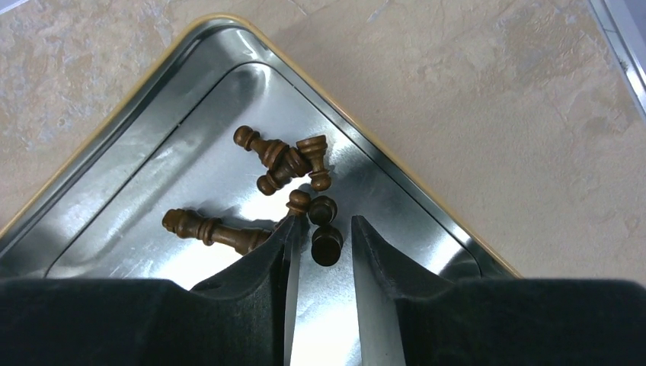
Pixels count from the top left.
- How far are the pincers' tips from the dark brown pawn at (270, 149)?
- 4.6 cm
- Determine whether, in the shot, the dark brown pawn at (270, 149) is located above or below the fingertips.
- above
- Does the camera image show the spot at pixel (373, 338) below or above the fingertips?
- below
